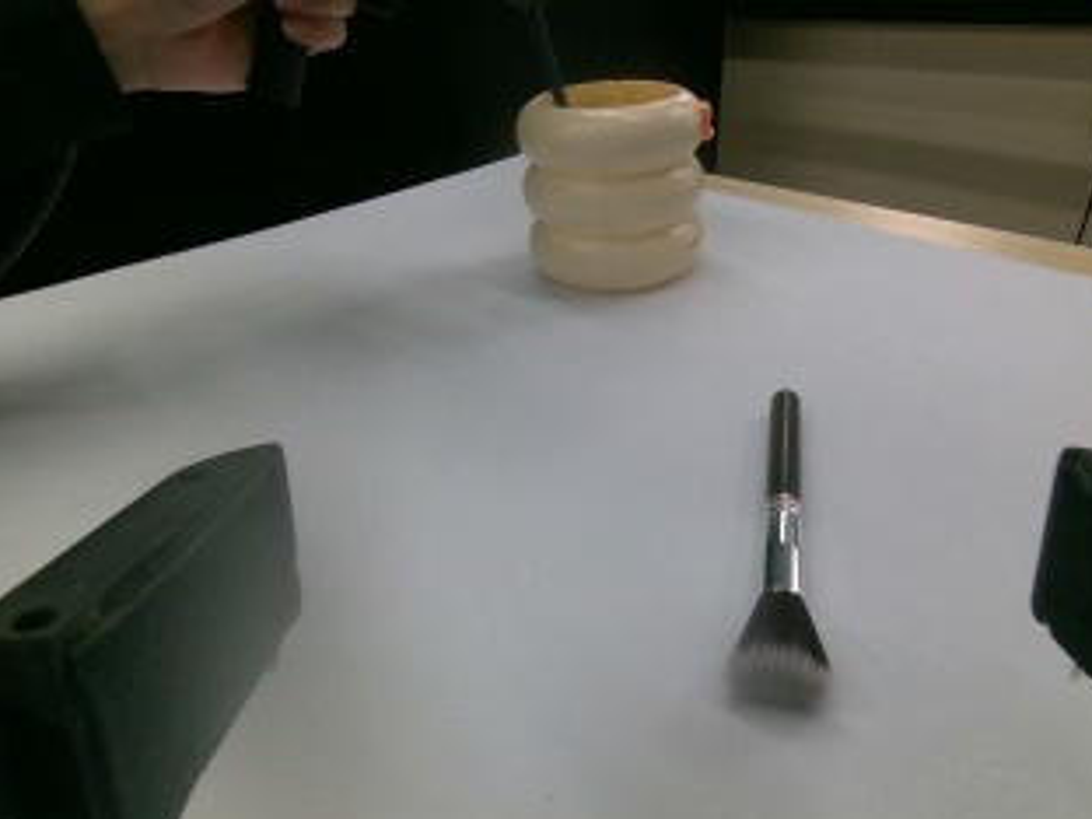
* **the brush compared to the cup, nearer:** The brush
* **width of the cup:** 0.098 meters
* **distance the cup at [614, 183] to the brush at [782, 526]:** 0.223 meters
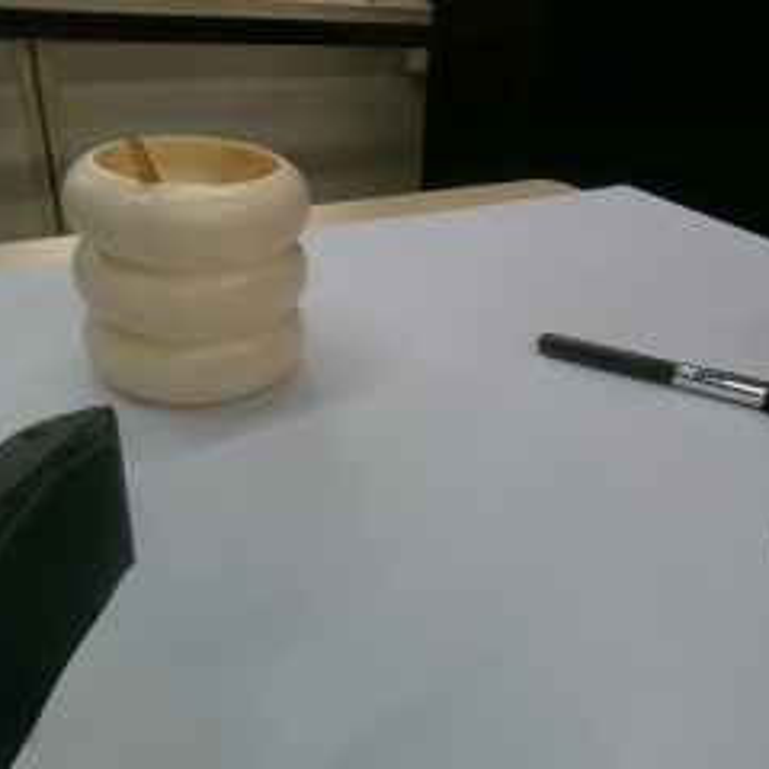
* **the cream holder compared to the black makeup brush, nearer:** The cream holder
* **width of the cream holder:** 0.096 meters
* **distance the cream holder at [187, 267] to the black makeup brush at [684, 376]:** 0.256 meters
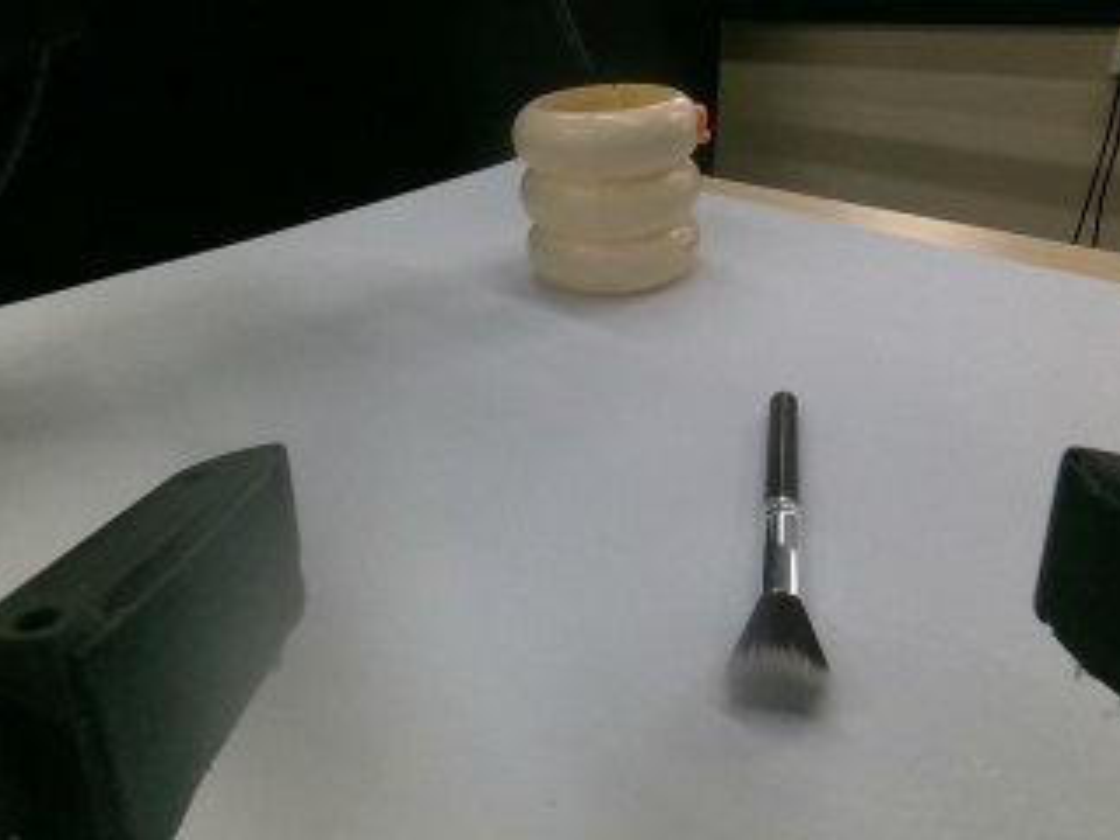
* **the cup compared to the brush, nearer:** The brush
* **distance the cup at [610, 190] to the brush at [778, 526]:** 0.220 meters
